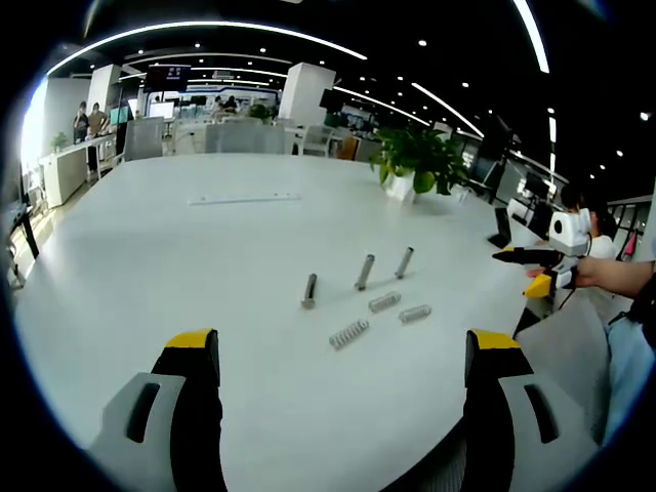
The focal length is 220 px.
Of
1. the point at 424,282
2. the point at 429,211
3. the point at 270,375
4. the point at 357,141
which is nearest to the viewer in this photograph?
the point at 270,375

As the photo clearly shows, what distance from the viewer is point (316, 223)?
470 millimetres

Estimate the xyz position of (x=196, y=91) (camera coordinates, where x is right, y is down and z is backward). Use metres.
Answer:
(-3.911, -4.091, -3.944)

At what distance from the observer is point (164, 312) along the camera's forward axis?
190 millimetres

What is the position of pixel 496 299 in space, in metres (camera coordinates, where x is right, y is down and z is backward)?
(0.338, 0.127, -0.361)

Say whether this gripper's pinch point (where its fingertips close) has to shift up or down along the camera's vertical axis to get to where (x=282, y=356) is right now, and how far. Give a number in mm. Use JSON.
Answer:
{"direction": "down", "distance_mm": 63}

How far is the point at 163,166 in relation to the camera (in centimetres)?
63.2

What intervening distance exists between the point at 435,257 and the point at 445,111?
693.9 cm

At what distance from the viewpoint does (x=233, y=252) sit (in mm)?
323

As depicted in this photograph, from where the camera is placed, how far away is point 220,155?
0.885 m

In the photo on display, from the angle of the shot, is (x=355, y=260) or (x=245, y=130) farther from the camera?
(x=245, y=130)

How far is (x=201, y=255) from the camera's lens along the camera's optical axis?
11.63 inches

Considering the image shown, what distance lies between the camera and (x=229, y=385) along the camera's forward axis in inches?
5.98

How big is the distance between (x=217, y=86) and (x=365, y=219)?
6.631 meters

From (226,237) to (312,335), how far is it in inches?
9.41

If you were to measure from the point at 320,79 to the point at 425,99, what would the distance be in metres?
3.189

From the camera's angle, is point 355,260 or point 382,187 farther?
point 382,187

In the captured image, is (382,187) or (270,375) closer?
(270,375)

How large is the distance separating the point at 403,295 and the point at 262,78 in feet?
23.326

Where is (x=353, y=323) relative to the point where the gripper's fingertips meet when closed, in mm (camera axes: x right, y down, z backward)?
(15, 46, -143)

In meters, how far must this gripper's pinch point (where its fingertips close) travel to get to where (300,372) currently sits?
0.112

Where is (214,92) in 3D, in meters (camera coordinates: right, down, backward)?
(-3.444, -4.111, -4.271)

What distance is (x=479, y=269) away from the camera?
46.2 centimetres

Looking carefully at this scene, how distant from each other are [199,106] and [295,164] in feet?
17.893

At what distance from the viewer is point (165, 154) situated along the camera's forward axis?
150.9 cm

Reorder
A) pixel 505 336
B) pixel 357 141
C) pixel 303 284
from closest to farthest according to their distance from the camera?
1. pixel 505 336
2. pixel 303 284
3. pixel 357 141

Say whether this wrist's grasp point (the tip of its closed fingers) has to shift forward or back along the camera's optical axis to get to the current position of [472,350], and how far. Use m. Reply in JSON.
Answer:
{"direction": "back", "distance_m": 0.034}
